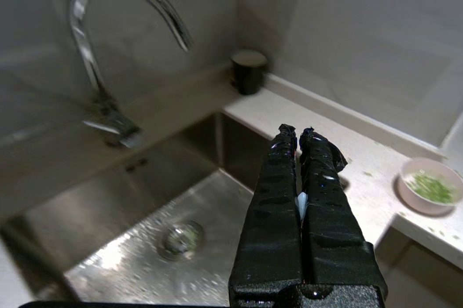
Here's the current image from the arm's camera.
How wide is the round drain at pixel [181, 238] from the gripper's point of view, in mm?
110 millimetres.
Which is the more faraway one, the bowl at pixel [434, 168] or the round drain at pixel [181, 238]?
The round drain.
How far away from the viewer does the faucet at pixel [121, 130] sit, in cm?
53.7 centimetres.
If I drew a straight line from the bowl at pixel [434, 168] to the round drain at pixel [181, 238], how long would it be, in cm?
59.3 centimetres.
